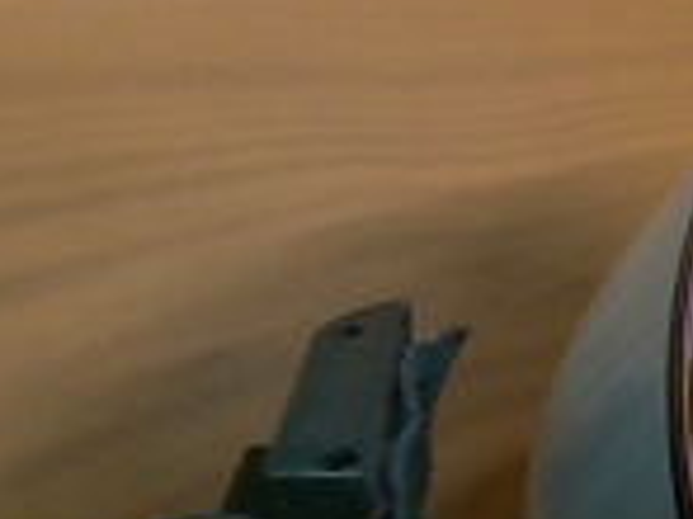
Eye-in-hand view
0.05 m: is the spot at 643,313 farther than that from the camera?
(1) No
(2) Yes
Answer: (2)
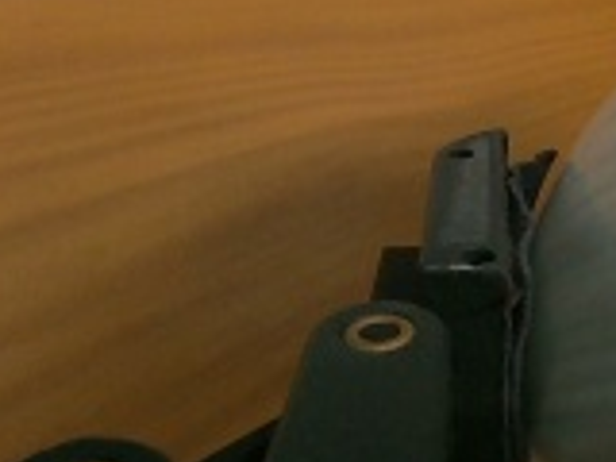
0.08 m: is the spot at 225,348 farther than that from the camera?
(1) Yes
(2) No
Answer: (1)
